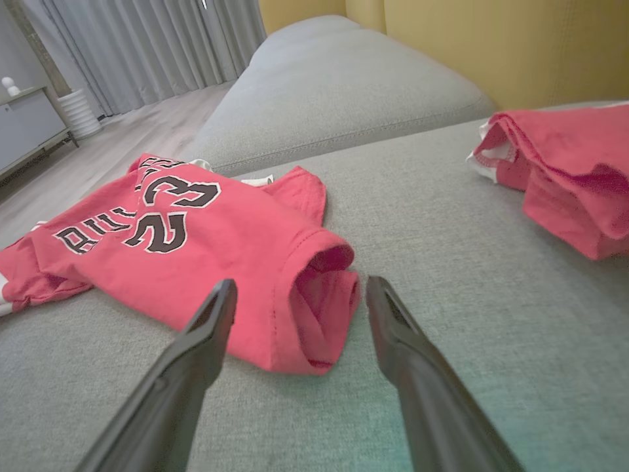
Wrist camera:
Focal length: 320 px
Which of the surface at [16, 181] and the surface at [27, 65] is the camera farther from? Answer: the surface at [27, 65]
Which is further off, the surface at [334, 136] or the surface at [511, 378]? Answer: the surface at [334, 136]
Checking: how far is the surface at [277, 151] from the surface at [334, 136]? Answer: ~9.7 centimeters
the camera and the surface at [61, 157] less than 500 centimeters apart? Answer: yes
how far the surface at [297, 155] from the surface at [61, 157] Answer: ~278.6 centimeters
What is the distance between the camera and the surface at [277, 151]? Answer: ~55.2 centimeters
